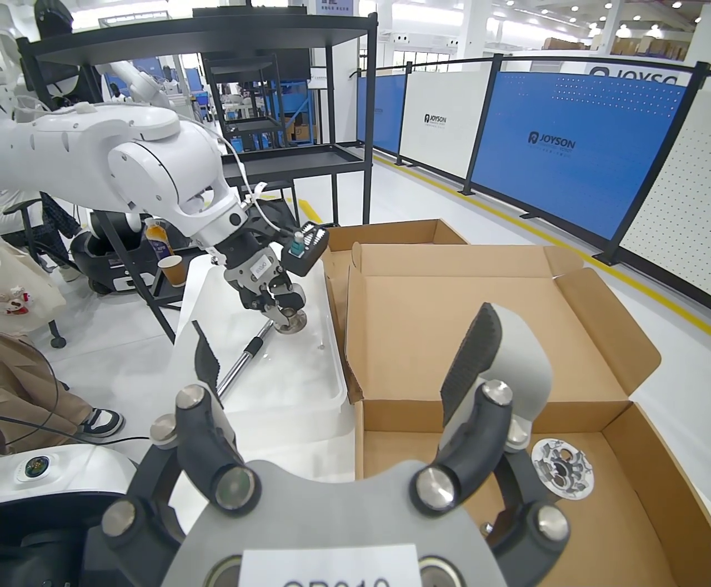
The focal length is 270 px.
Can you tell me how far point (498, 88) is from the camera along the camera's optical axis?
5.925ft

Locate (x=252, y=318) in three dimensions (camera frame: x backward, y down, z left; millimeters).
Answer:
(-487, 58, 170)

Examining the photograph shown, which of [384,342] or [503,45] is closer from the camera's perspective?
[384,342]

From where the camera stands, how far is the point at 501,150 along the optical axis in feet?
6.443

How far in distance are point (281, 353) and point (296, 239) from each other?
19.7 cm

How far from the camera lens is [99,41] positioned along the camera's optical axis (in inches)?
18.65

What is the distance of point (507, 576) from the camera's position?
4.9 centimetres

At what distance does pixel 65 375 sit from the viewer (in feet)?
3.605

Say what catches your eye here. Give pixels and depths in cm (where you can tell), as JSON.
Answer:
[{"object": "black shelf rack", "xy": [278, 83]}, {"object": "disc", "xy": [562, 471], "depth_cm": 23.1}]

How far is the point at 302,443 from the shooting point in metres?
0.320

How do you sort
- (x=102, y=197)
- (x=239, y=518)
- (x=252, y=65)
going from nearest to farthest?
(x=239, y=518)
(x=102, y=197)
(x=252, y=65)

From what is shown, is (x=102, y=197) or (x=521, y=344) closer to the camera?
(x=521, y=344)

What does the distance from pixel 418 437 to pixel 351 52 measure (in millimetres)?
3633

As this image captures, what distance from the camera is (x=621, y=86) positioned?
4.146 feet

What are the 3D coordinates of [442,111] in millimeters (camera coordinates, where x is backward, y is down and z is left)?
(-2260, -1514, -836)

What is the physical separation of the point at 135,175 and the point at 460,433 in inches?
13.16

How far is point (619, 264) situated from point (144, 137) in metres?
2.403

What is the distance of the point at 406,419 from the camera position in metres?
0.303
